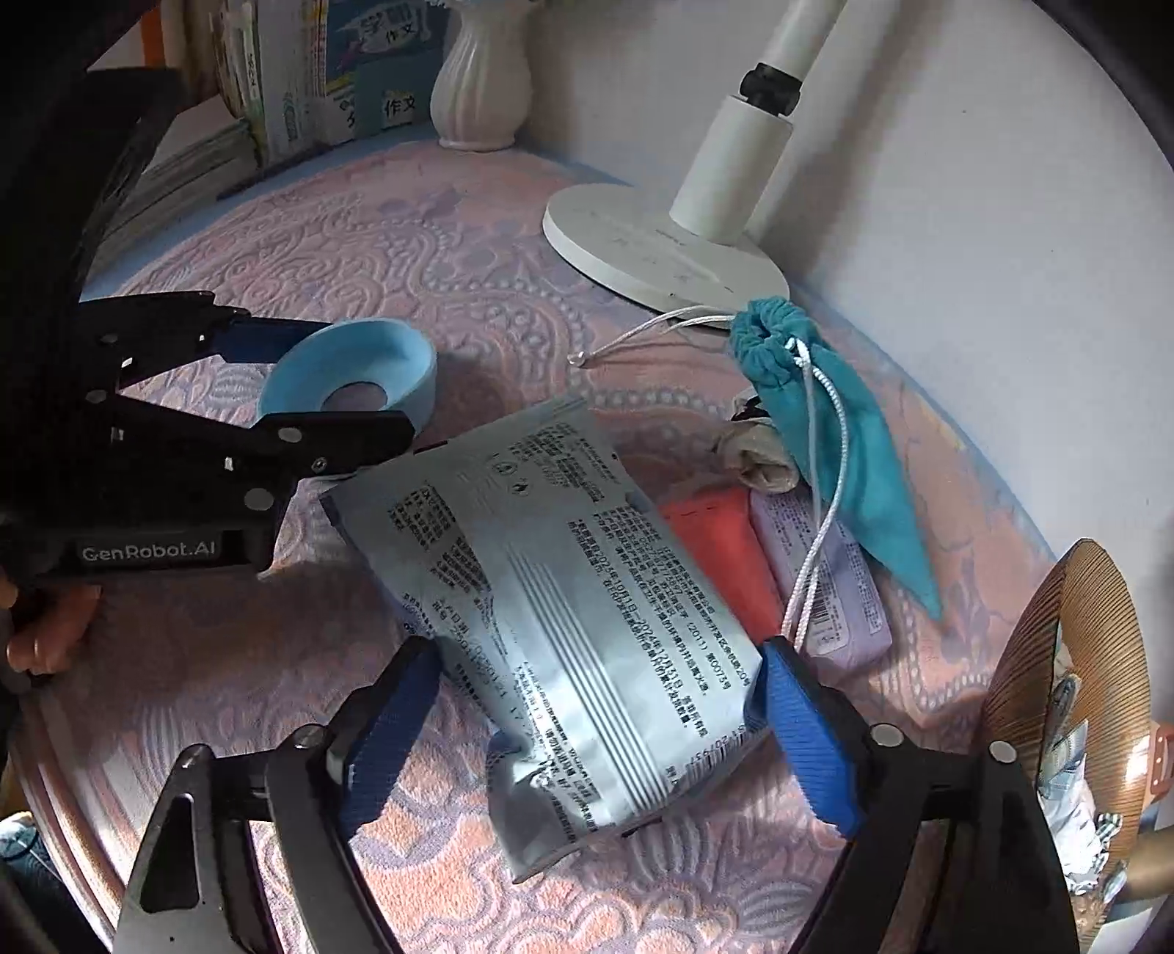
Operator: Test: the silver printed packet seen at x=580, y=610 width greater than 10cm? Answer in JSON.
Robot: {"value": false}
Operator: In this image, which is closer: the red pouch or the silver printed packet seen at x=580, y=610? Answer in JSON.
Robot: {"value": "silver printed packet"}
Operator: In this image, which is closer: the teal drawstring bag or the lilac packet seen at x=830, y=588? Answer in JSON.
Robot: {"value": "teal drawstring bag"}
